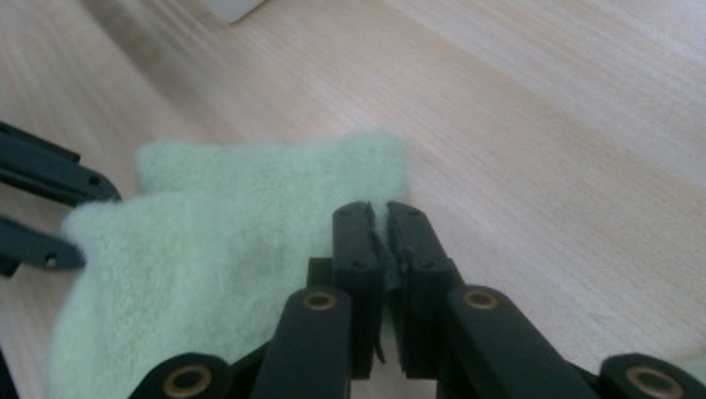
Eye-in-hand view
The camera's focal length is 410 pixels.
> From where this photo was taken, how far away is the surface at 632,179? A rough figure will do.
12 centimeters
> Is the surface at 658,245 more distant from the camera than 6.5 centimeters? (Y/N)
Y
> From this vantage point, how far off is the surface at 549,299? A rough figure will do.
11 centimeters
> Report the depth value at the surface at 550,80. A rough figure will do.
14 centimeters
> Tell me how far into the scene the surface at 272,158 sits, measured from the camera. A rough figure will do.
11 centimeters
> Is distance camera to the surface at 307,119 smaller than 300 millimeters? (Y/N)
Y
